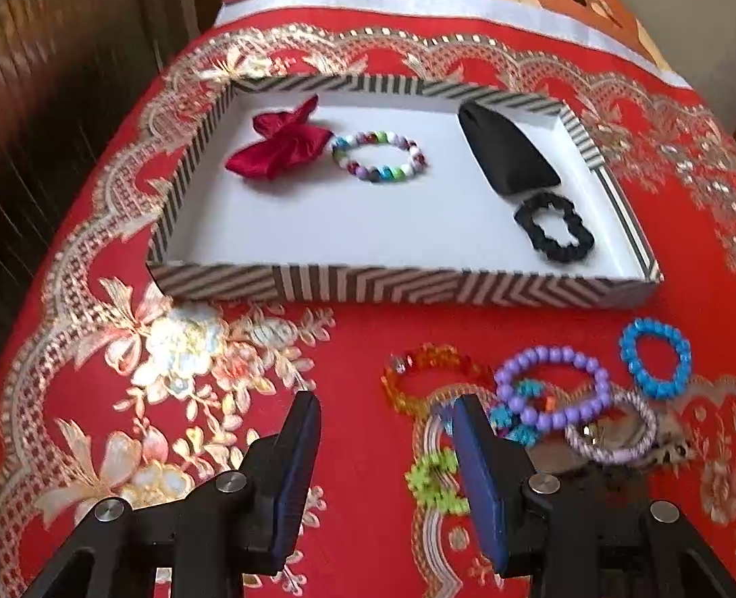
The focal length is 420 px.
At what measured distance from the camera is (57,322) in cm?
23.1

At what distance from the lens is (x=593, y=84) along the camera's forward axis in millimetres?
425

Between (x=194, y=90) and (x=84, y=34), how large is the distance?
22.0 cm

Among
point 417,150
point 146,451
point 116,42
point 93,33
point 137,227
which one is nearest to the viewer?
point 146,451

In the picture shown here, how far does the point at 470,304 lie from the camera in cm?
25.4

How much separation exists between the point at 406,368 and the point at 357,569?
0.110m

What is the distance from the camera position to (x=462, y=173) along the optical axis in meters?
0.321

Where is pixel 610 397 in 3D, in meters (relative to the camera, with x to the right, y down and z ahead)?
(0.141, 0.057, 0.208)

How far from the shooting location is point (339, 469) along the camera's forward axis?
0.644 ft

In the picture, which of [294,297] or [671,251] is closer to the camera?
[294,297]

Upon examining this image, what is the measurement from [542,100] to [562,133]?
1.51 inches

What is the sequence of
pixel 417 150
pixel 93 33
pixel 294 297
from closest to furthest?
pixel 294 297 < pixel 417 150 < pixel 93 33

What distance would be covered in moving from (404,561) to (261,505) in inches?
5.32

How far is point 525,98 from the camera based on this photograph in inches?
13.85

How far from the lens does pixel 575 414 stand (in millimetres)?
198

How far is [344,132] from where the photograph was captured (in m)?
0.342

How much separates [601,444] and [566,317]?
0.090m

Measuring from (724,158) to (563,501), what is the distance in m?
0.622

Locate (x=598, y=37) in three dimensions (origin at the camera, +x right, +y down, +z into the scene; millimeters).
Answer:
(317, -370, 432)

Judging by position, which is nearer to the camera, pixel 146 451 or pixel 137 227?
pixel 146 451

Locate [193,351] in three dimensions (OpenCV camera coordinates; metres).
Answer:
(-0.102, 0.030, 0.228)

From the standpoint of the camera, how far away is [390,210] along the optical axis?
0.293 meters

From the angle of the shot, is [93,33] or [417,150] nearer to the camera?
[417,150]
